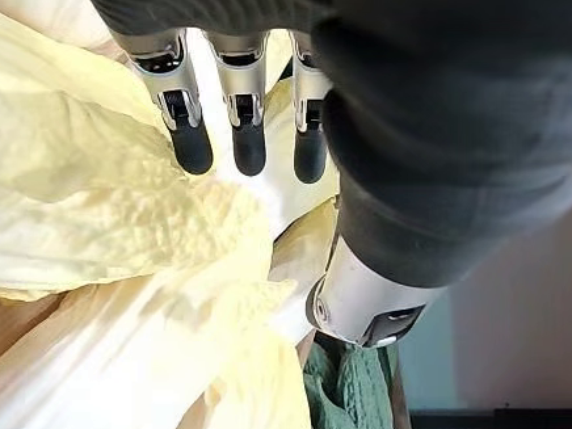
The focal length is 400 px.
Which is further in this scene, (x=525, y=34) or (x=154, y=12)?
(x=154, y=12)

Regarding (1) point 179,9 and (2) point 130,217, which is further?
(2) point 130,217

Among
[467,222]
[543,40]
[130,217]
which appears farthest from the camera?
[130,217]

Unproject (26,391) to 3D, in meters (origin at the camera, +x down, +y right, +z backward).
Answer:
(0.055, -0.081, -0.121)

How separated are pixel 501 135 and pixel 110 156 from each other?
136mm

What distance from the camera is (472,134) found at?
0.183 feet

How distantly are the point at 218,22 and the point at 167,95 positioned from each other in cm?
6.6

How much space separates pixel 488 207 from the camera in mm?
67

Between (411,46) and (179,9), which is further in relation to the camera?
(179,9)

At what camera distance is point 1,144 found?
124mm

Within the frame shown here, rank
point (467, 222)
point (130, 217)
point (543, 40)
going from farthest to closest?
point (130, 217), point (467, 222), point (543, 40)

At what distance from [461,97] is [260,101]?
0.125 meters

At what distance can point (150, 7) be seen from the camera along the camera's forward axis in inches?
3.25

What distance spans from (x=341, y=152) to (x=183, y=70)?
3.40 inches

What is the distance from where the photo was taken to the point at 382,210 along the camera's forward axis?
0.078 meters

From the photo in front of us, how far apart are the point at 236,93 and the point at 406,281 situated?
0.101 metres

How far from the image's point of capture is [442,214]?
0.231ft

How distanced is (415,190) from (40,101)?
5.05 inches

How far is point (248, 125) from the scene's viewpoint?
0.176 m

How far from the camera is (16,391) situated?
0.120 meters

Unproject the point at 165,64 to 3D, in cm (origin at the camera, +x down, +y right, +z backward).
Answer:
(-4.6, -3.7, -13.0)

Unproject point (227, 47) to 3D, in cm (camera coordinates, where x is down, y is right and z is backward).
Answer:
(-5.5, -1.9, -13.9)

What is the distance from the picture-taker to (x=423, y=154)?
6.2cm
